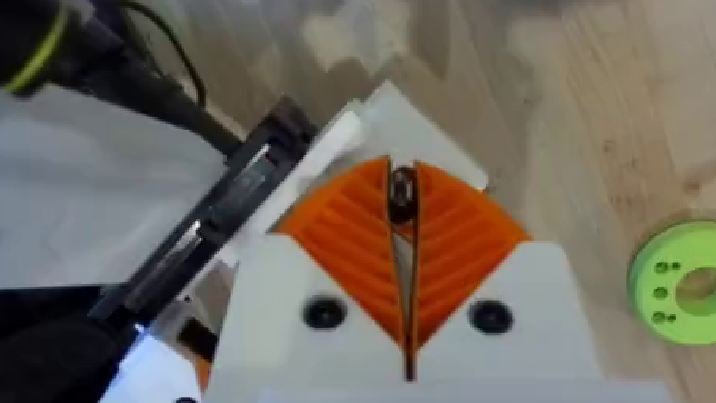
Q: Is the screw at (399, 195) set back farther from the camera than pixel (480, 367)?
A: Yes.
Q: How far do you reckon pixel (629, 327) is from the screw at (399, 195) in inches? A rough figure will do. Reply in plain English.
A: From pixel (629, 327) to the screw at (399, 195) it is 12 inches.
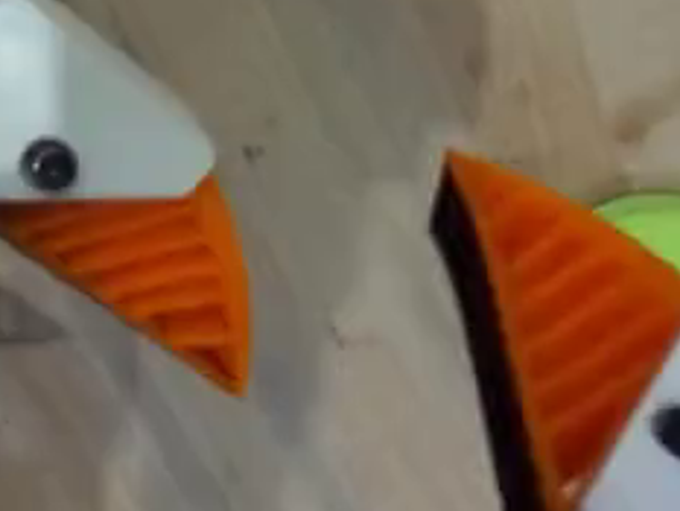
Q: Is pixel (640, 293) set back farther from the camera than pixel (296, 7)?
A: No.
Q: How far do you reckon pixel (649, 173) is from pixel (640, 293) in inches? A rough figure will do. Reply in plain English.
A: From pixel (649, 173) to pixel (640, 293) it is 11 inches.
